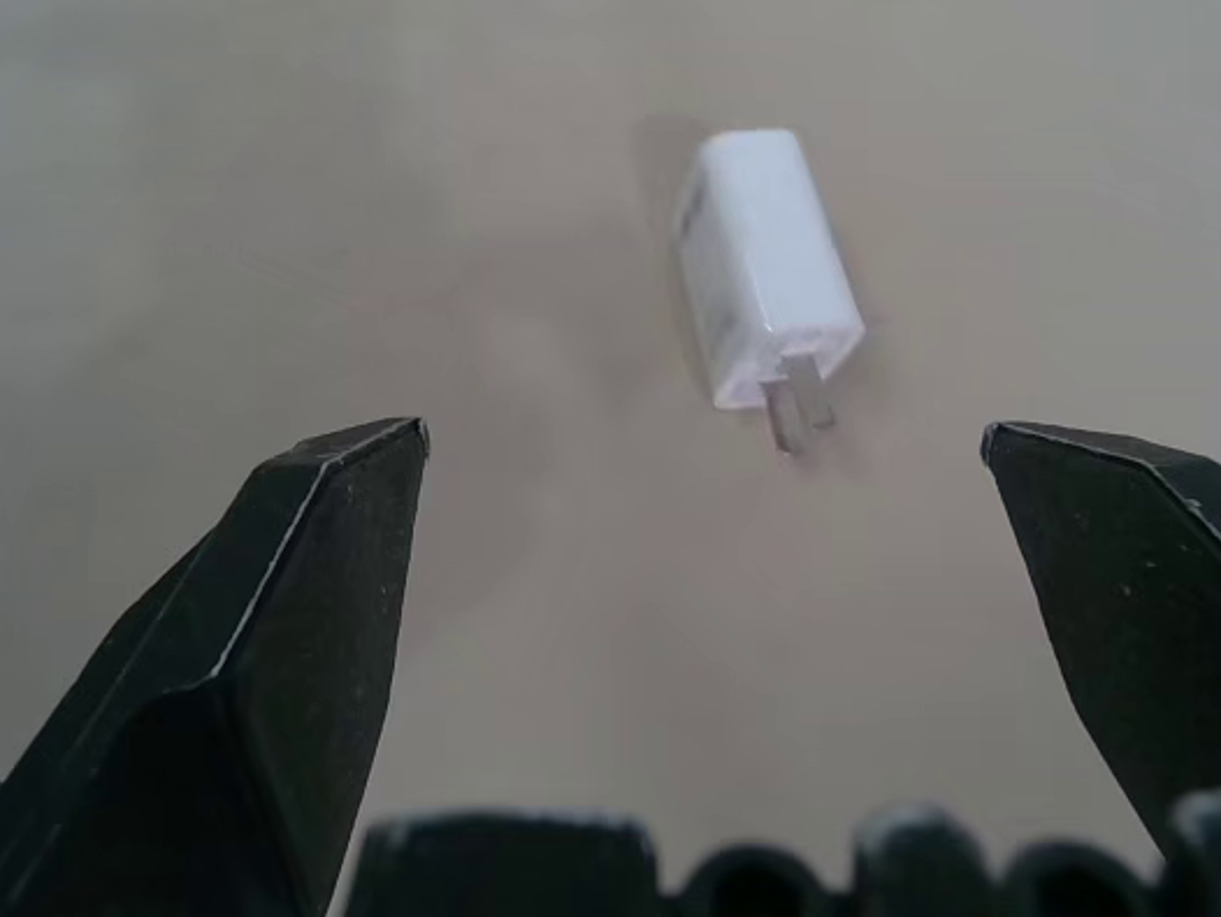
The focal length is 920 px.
real length of the white charger seen at (771, 300)?
7.0 cm
Distance of the white charger seen at (771, 300) from the lens?
17.9 cm
